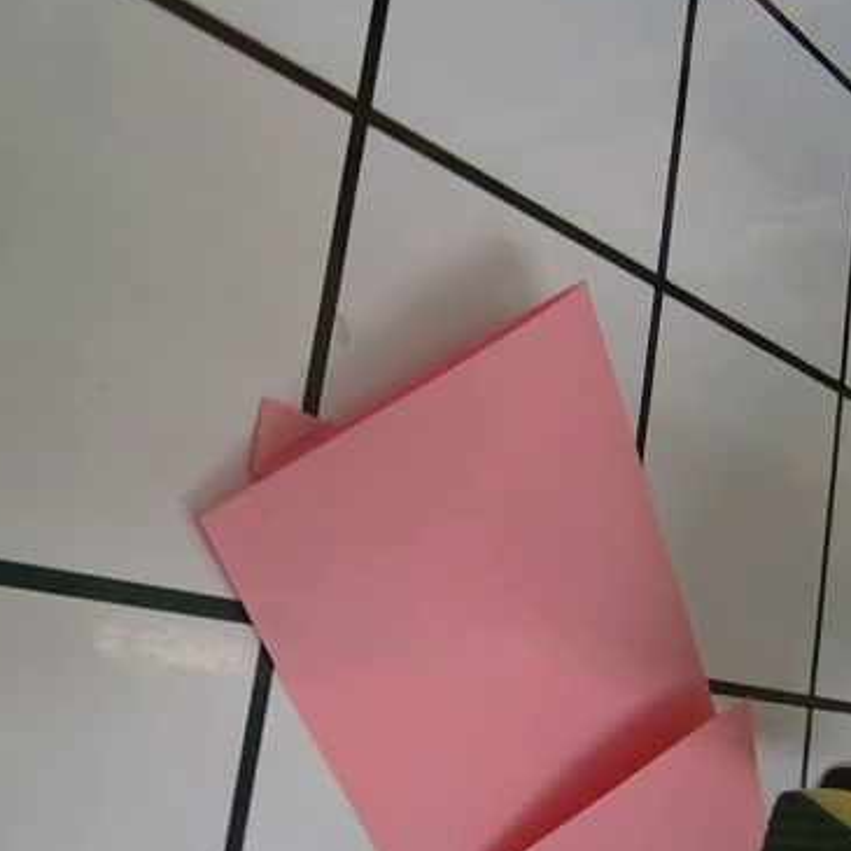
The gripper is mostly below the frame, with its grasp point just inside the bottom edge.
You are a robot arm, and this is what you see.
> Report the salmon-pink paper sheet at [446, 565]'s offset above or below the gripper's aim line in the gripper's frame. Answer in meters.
The gripper's vertical error to the salmon-pink paper sheet at [446, 565], expressed in its own frame, is 0.024 meters down.
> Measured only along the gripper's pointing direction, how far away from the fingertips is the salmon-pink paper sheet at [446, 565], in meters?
The salmon-pink paper sheet at [446, 565] is 0.093 meters ahead.
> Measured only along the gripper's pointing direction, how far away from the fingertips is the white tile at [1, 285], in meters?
The white tile at [1, 285] is 0.070 meters ahead.
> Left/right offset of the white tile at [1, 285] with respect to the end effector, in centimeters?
It's 5.2 centimeters left.
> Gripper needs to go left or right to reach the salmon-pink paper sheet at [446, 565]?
Pretty sure it's right.
